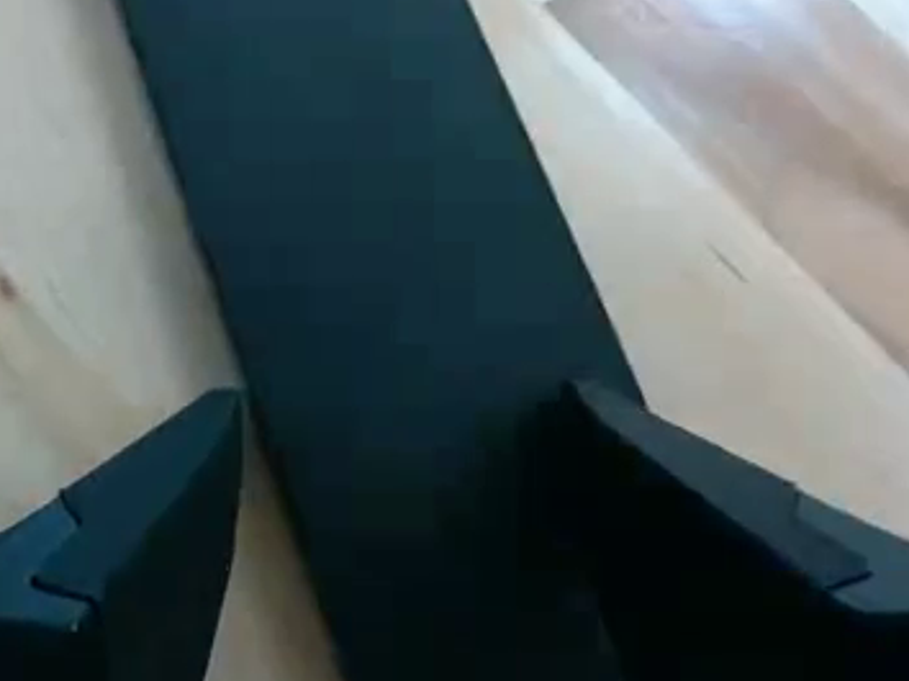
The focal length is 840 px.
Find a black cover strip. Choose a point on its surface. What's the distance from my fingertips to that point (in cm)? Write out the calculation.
Where the fingertips would meet: pixel (434, 431), depth ≈ 10.9 cm
Black cover strip: pixel (417, 319), depth ≈ 10.8 cm
Forward = object depth - fingertip depth = 10.8 - 10.9 = -0.1 cm
Right of the fingertips ≈ -0.2 cm
Down from the fingertips ≈ -1.4 cm
Straight-line distance = √(forward² + right² + down²) = √((-0.1)² + (-0.2)² + (-1.4)²) = 1.4 cm
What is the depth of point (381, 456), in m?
0.104
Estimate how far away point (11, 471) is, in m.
0.098
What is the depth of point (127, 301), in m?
0.104
